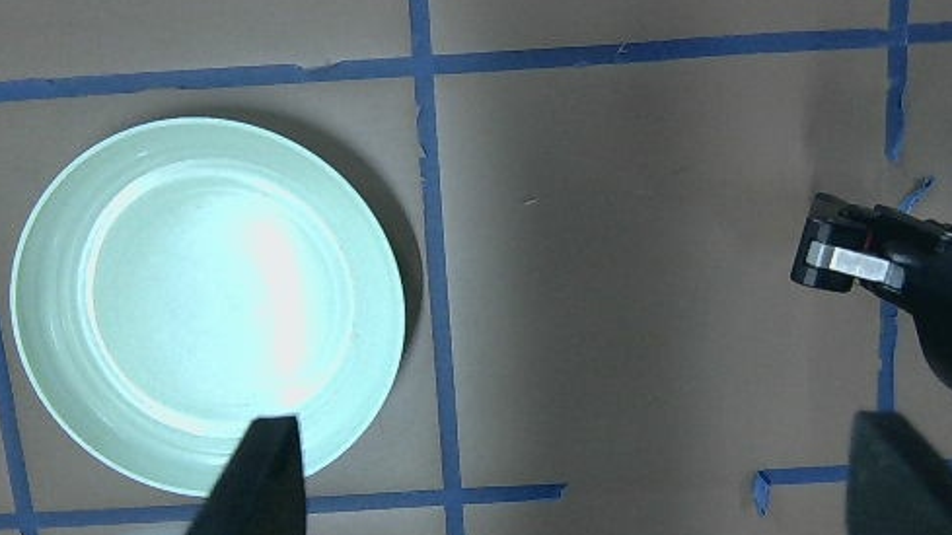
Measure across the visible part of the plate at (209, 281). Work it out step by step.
True size ≈ 19.7 cm
Edges: (17, 340), (395, 266)
Size in pixels = √((395 - 17)² + (340 - 266)²) = 385 px
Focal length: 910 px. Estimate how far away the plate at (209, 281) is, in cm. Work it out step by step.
Depth = focal length · true size / size in pixels = 910 · 19.7 / 385 = 46.6 cm
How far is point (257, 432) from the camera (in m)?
0.137
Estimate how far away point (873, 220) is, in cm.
38.2
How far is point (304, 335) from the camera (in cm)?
48.2
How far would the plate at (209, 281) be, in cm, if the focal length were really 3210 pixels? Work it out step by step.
Depth = focal length · true size / size in pixels = 3210 · 19.7 / 385 = 164.3 cm
